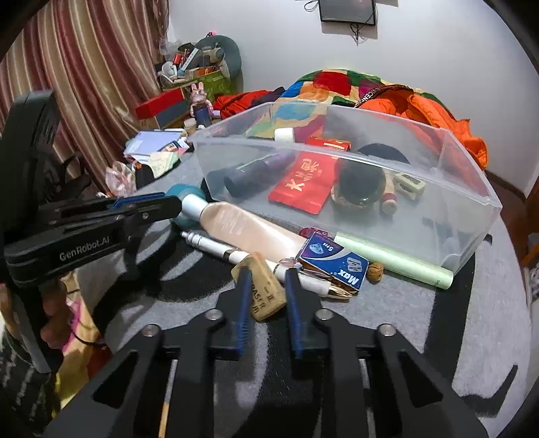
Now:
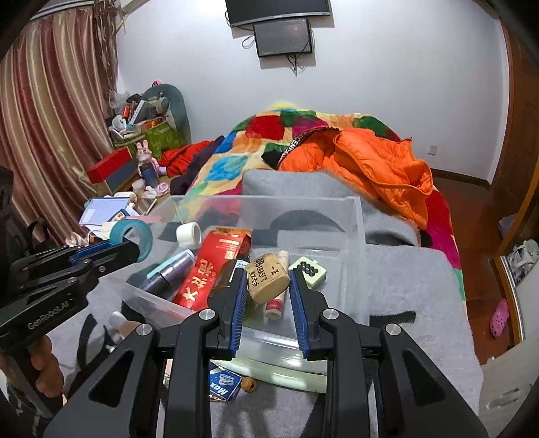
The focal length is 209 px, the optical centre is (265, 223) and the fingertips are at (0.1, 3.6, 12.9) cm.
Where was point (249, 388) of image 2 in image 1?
[378, 276]
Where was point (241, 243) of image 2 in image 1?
[346, 149]
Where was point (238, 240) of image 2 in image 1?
[343, 146]
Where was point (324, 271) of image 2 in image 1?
[424, 183]
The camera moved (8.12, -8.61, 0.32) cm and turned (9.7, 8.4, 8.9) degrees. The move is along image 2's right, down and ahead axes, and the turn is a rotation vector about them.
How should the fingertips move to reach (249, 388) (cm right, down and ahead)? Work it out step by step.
Match in image 1: (378, 276)
Lens distortion: too large to triangulate
Estimated depth ≈ 13.1 cm
Right of the camera ≈ -1.3 cm
Down from the camera ≈ 13.5 cm
From the fingertips = (right, down, depth) - fingertips = (-1.3, 13.5, 13.1) - (0.1, 3.6, 12.9) = (-1.4, 9.9, 0.2) cm
Between the fingers? no
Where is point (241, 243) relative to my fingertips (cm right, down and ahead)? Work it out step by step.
Match in image 1: (346, 149)
Lens distortion: too large to triangulate
Estimated depth ≈ 25.1 cm
Right of the camera = (x - centre x) · depth / focal length = (241 - 265) · 25.1 / 209 = -2.9 cm
Down from the camera = (y - centre y) · depth / focal length = (243 - 223) · 25.1 / 209 = 2.4 cm
From the fingertips = (right, down, depth) - fingertips = (-2.9, 2.4, 25.1) - (0.1, 3.6, 12.9) = (-3.0, -1.2, 12.2) cm
Between the fingers? no
